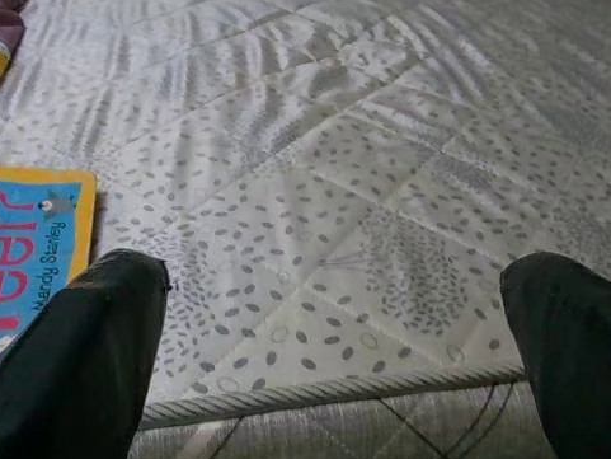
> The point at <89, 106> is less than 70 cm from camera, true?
yes
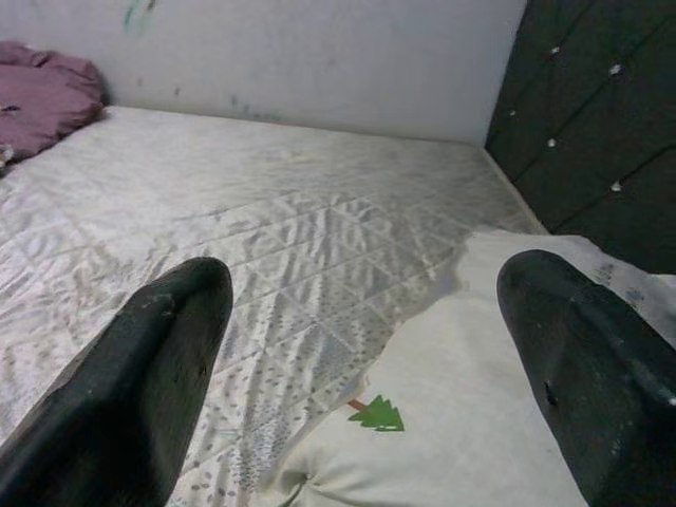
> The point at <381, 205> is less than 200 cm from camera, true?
yes
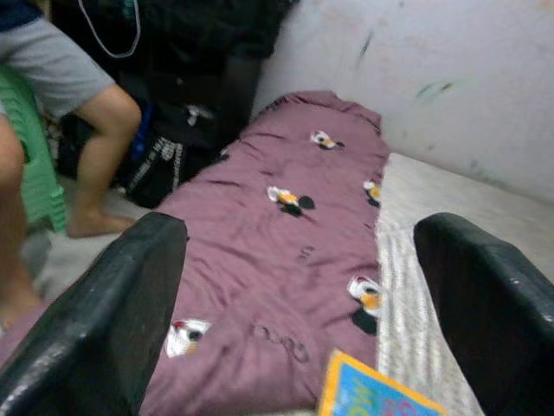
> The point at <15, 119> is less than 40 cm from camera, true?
no
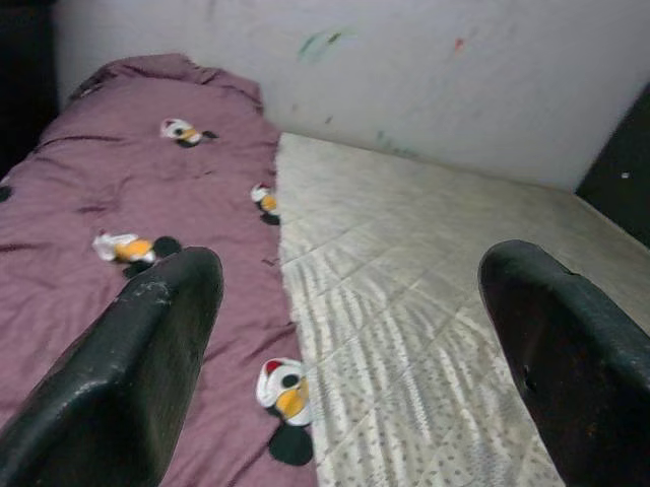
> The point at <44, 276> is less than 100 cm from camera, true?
yes
